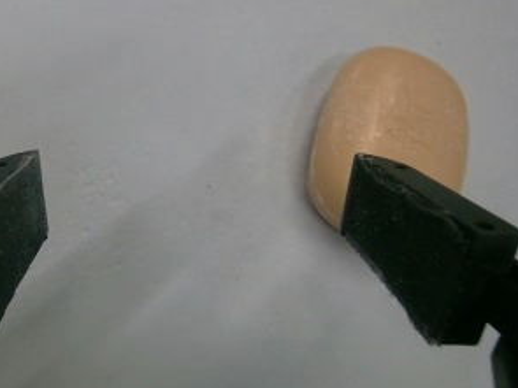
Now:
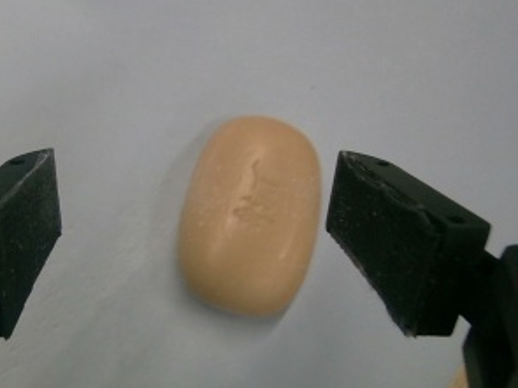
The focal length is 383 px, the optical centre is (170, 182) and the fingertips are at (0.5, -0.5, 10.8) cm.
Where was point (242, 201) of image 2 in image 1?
[396, 121]
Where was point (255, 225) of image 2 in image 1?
[410, 147]
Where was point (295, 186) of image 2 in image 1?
[449, 118]
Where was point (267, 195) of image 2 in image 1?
[421, 121]
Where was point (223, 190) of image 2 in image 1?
[373, 109]
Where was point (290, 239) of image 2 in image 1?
[446, 168]
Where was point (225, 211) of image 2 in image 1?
[378, 129]
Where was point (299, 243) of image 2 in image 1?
[454, 173]
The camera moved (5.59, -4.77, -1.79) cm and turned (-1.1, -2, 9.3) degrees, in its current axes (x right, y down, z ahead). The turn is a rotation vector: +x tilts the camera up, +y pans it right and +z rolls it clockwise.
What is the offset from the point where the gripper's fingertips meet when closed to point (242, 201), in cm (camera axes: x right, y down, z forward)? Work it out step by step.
Same point in image 1: (396, 121)
Lens distortion: small
Without the rotation = (396, 121) rotated by (1.1, 2, -9.3) degrees = (401, 74)
Parallax in x = 401 - 242 = 159 px
Pixels from centre = 401 - 170 = 231 px
Depth = (focal length * move right - pixels from centre * move ahead) / parallax = (383 * 5.59 - 231 * (-1.79)) / 159 = (2140.97 - (-413.49)) / 159 = 2554.46 / 159 = 16.1 cm
Right of the camera = (x - centre x) * depth / focal length = (242 - 170) * 16.1 / 383 = 3.0 cm
Down from the camera = (y - centre y) * depth / focal length = (201 - 182) * 16.1 / 383 = 0.8 cm
Offset = (right, down, depth) - fingertips = (3.0, 0.8, 16.1) - (0.5, -0.5, 10.8) = (2.5, 1.3, 5.3) cm
If I closed now, would that point be between the fingertips? no
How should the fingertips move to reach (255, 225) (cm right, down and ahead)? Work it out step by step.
Same point in image 1: (410, 147)
Lens distortion: small
Without the rotation = (410, 147) rotated by (1.1, 2, -9.3) degrees = (420, 98)
Parallax in x = 420 - 255 = 165 px
Pixels from centre = 420 - 170 = 250 px
Depth = (focal length * move right - pixels from centre * move ahead) / parallax = (383 * 5.59 - 250 * (-1.79)) / 165 = (2140.97 - (-447.5)) / 165 = 2588.47 / 165 = 15.7 cm
Right of the camera = (x - centre x) * depth / focal length = (255 - 170) * 15.7 / 383 = 3.5 cm
Down from the camera = (y - centre y) * depth / focal length = (225 - 182) * 15.7 / 383 = 1.8 cm
Offset = (right, down, depth) - fingertips = (3.5, 1.8, 15.7) - (0.5, -0.5, 10.8) = (3.0, 2.3, 4.9) cm
If I closed now, would that point be between the fingertips? no
